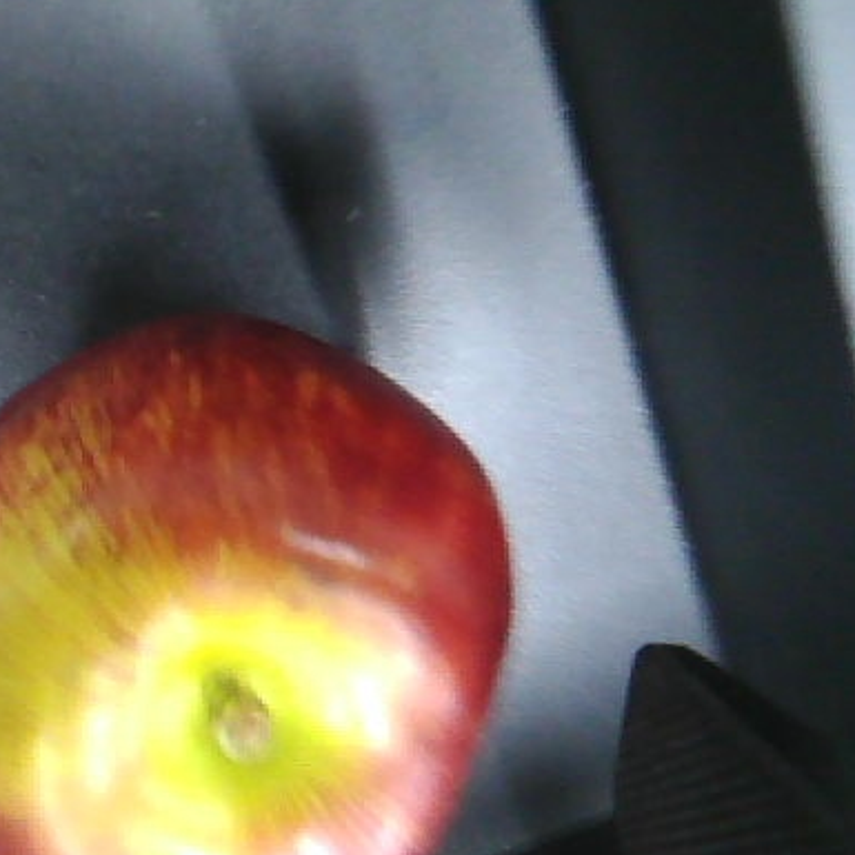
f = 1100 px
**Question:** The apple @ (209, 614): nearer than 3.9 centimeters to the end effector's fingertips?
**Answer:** yep

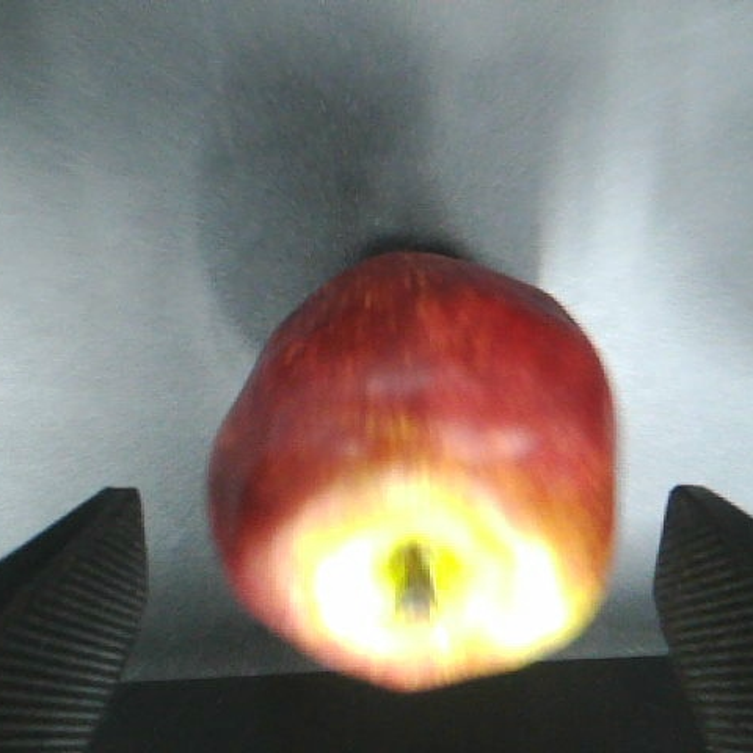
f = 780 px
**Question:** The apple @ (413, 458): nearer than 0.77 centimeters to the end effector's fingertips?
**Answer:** nope

